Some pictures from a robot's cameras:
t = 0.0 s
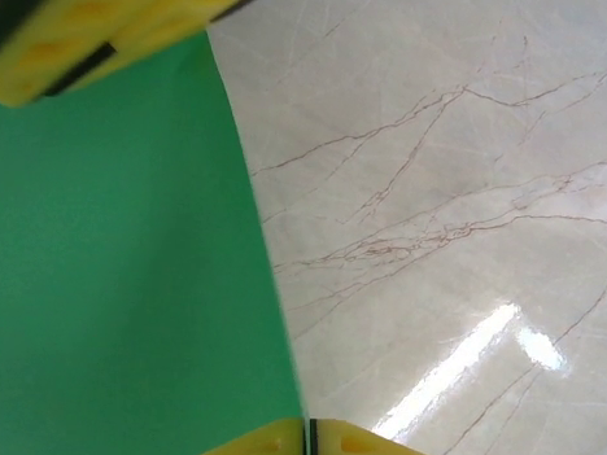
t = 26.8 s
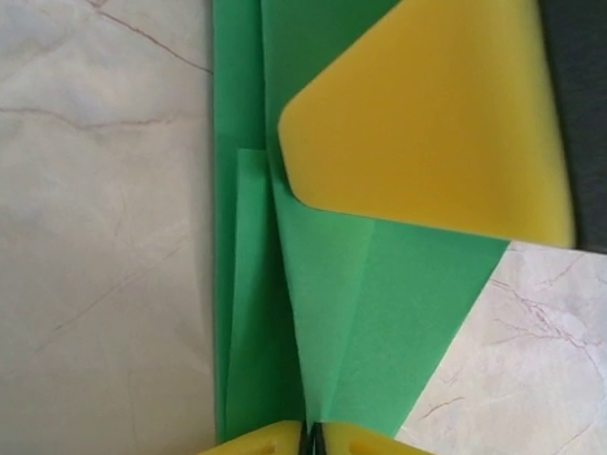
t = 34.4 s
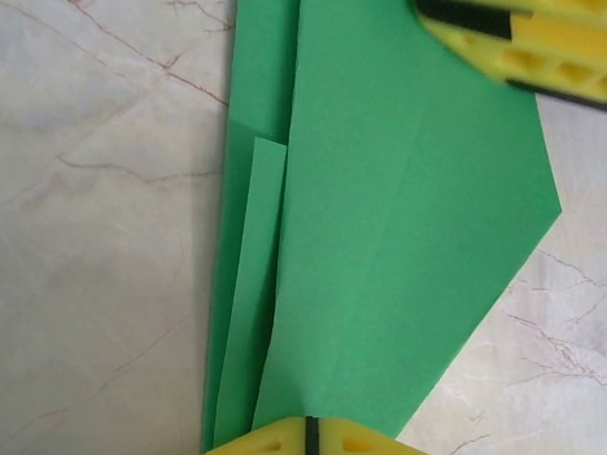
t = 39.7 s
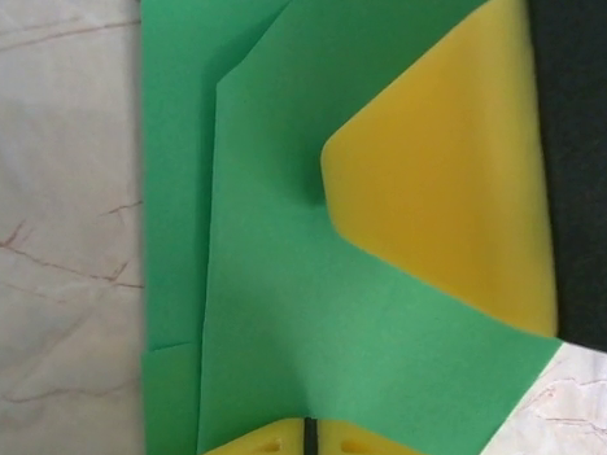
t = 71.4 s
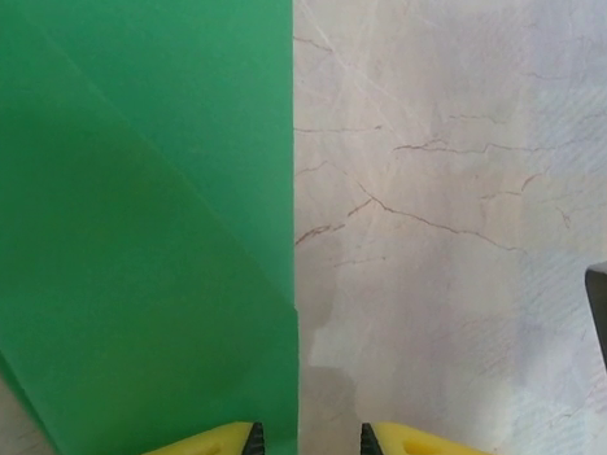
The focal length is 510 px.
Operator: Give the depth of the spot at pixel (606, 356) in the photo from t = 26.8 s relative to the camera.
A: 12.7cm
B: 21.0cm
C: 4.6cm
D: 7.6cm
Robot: B: 21.0cm
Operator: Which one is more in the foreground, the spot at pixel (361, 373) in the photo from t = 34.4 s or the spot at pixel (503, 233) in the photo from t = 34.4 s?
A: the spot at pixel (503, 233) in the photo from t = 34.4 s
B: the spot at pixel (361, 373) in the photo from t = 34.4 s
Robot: B: the spot at pixel (361, 373) in the photo from t = 34.4 s
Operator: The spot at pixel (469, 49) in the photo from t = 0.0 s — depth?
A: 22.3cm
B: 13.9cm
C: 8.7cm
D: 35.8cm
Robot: B: 13.9cm
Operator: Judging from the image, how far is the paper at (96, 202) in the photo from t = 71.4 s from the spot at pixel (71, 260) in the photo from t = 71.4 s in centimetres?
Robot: 0.9cm
